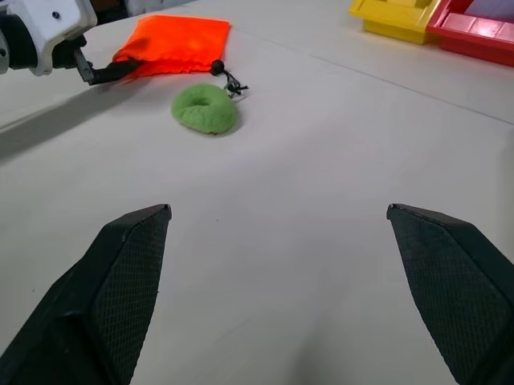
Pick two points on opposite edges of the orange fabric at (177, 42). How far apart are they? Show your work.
Real size ~ 15.0 cm
Edge pixels: (119, 49), (226, 38)
Size in the image = sqrt((226 - 119)**2 + (49 - 38)**2) = 108 px
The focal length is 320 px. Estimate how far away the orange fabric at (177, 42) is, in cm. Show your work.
Distance from the camera = focal length * real size / size in the image = 320 * 15.0 / 108 = 44.4 cm
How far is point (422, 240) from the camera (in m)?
0.081
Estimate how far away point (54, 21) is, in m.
0.270
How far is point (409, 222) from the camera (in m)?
0.089
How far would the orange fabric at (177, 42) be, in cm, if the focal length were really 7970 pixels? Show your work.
Distance from the camera = focal length * real size / size in the image = 7970 * 15.0 / 108 = 1106.9 cm
